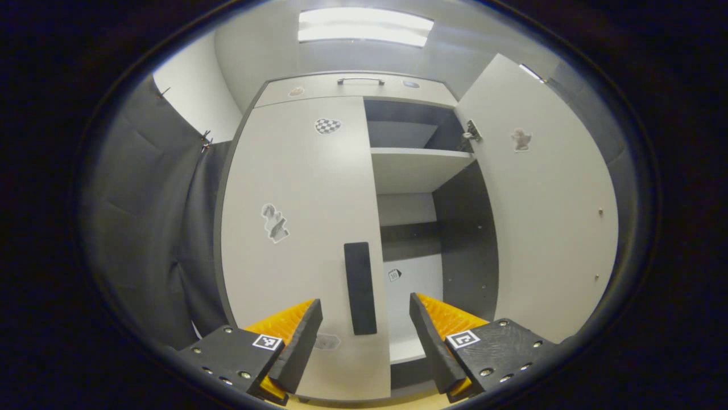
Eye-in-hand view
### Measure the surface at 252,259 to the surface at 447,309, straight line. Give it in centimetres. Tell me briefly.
The distance from the surface at 252,259 to the surface at 447,309 is 24.3 cm.

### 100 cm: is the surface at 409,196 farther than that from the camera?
nope

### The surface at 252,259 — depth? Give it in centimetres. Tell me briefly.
The surface at 252,259 has a depth from the camera of 21.4 cm.

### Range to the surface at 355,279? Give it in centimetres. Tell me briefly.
The surface at 355,279 has a depth from the camera of 19.1 cm.

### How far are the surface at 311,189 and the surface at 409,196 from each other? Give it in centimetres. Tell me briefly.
A string stretched from the surface at 311,189 to the surface at 409,196 would measure 38.4 cm.

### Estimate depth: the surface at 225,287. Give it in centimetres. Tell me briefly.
The surface at 225,287 is at a depth of 19.6 cm.

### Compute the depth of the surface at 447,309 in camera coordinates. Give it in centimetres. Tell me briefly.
The distance from the camera to the surface at 447,309 is 10.5 cm.

